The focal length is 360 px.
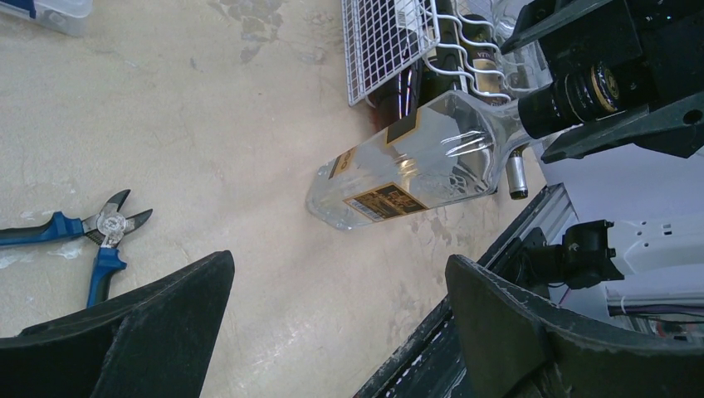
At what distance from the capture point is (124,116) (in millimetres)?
297

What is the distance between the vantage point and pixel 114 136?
28.9 cm

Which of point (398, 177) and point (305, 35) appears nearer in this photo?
point (398, 177)

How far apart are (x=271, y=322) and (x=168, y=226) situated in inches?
4.94

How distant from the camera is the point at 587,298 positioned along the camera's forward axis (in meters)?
0.753

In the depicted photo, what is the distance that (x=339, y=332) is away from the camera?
1.232 feet

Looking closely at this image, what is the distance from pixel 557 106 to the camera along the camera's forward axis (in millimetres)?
212

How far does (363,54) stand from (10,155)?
357 mm

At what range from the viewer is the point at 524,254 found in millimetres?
611

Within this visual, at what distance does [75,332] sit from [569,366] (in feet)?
0.301

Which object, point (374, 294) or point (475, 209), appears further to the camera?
point (475, 209)

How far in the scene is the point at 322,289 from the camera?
0.374m

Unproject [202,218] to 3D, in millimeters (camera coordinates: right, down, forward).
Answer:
(-136, 16, 317)

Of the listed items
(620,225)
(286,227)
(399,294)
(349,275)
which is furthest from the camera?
(620,225)

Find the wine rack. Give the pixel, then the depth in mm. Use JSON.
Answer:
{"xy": [386, 41], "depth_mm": 424}

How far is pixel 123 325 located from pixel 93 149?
26.1 centimetres

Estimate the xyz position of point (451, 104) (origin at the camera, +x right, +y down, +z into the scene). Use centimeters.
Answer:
(6.7, -6.8, 25.2)

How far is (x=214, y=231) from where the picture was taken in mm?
320
